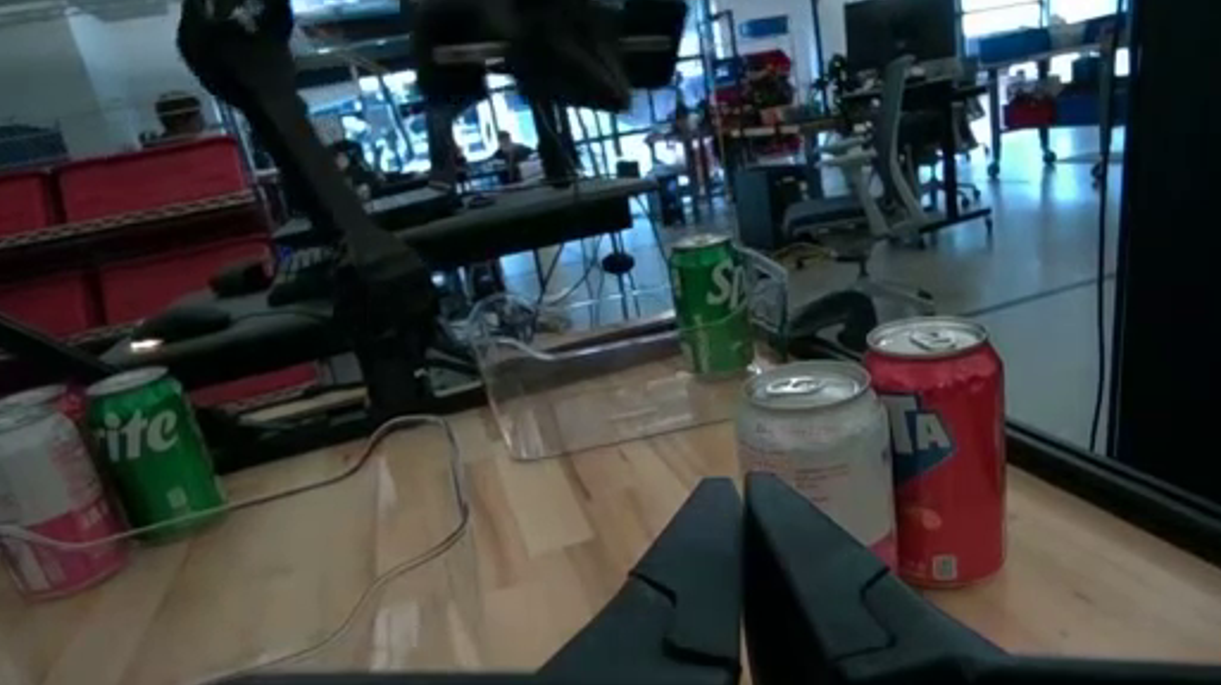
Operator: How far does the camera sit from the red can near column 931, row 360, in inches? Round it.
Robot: 13 inches.
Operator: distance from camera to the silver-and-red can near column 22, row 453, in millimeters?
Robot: 494 millimeters.
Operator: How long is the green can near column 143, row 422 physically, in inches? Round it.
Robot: 5 inches.
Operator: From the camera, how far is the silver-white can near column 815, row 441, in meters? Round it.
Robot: 0.32 meters.
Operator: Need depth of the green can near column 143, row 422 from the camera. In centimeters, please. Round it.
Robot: 55 centimeters.
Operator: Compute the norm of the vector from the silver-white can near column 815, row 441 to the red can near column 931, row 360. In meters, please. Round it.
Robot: 0.07 meters.
